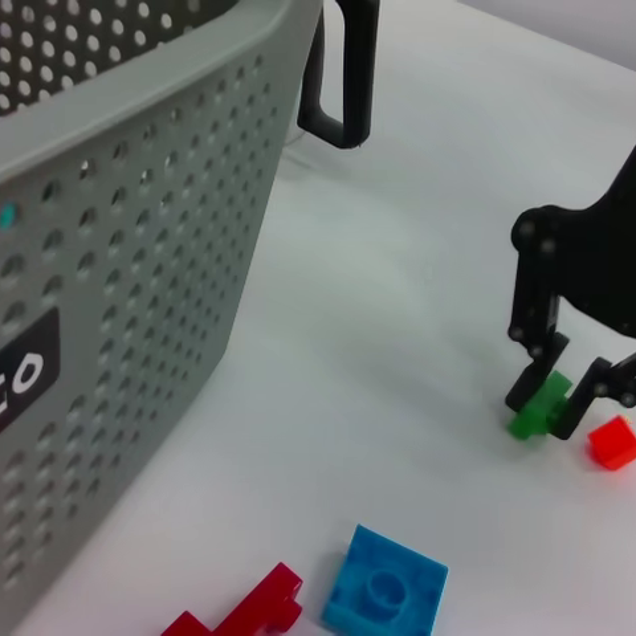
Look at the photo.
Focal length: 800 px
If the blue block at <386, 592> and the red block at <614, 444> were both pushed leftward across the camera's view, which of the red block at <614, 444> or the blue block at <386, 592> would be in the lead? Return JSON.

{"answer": "the blue block"}

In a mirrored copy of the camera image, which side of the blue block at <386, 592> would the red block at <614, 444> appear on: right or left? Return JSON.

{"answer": "left"}

